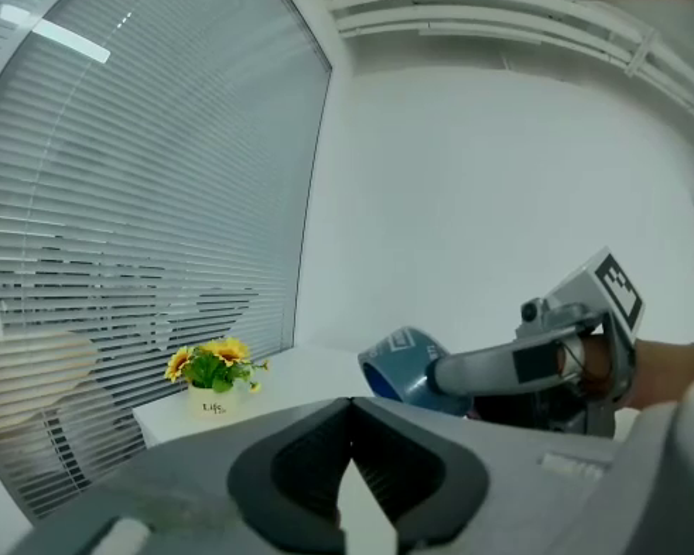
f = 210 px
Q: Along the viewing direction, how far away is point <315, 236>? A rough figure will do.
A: Approx. 97 cm
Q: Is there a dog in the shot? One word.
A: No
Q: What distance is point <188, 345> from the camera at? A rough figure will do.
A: Approx. 49 cm
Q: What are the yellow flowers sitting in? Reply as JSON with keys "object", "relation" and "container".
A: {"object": "yellow flowers", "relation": "in", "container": "small cream pot"}
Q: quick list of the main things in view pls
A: Window blinds, potted yellow flowers, blue cup-like object, a second gripper device with a marker, a hand or arm, white wall, overhead pipes
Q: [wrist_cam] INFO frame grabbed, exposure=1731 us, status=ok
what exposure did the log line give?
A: 1731 us
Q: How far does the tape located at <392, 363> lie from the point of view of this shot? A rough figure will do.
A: Approx. 14 cm
